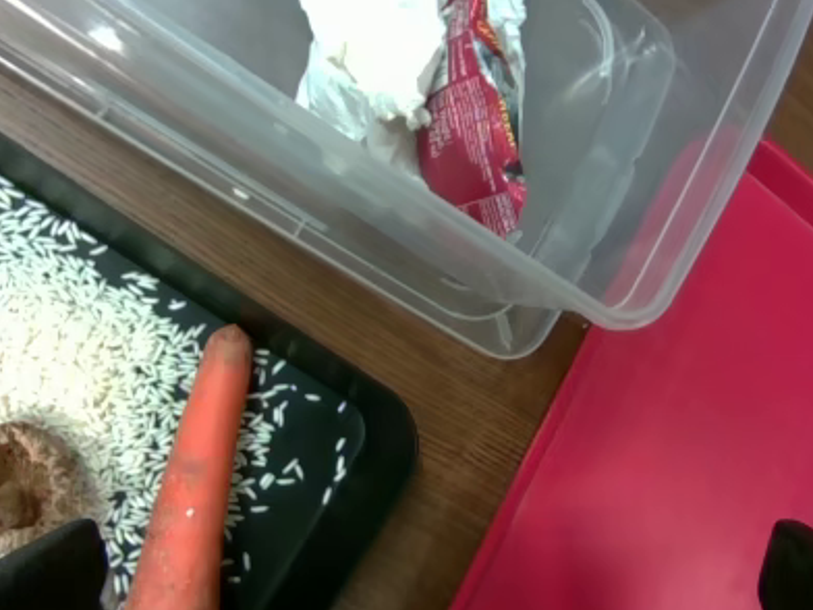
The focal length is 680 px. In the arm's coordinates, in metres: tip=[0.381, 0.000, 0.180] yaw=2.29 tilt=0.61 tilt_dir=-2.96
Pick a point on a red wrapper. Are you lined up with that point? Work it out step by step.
Red wrapper: pixel (469, 156)
Where the gripper would land, going straight down: (278, 425)
Error right in the image ~ 0.061 m
Error up in the image ~ 0.103 m
Image right, in the arm's axes = (cos(yaw), sin(yaw)) = (cos(2.29), sin(2.29)) = (-0.659, 0.752)
Image up, in the arm's axes = (-sin(yaw), cos(yaw)) = (-0.752, -0.659)
Move = error right * image right + error up * image up = 0.061 * (-0.659, 0.752) + 0.103 * (-0.752, -0.659) = (-0.118, -0.022) m
Goal = tip + move = (0.381, 0.000) + (-0.118, -0.022) = (0.263, -0.022) m
Length of the move = sqrt((-0.118)**2 + (-0.022)**2) = 0.120 m
Lined up (within 0.02 m)? 0.120 >= 0.02, so no
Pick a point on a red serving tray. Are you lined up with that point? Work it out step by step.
Red serving tray: pixel (809, 401)
Where the gripper would land, going straight down: (278, 425)
Error right in the image ~ 0.287 m
Error up in the image ~ 0.006 m
Image right, in the arm's axes = (cos(yaw), sin(yaw)) = (cos(2.29), sin(2.29)) = (-0.659, 0.752)
Image up, in the arm's axes = (-sin(yaw), cos(yaw)) = (-0.752, -0.659)
Move = error right * image right + error up * image up = 0.287 * (-0.659, 0.752) + 0.006 * (-0.752, -0.659) = (-0.194, 0.212) m
Goal = tip + move = (0.381, 0.000) + (-0.194, 0.212) = (0.187, 0.212) m
Length of the move = sqrt((-0.194)**2 + 0.212**2) = 0.287 m
Lined up (within 0.02 m)? 0.287 >= 0.02, so no
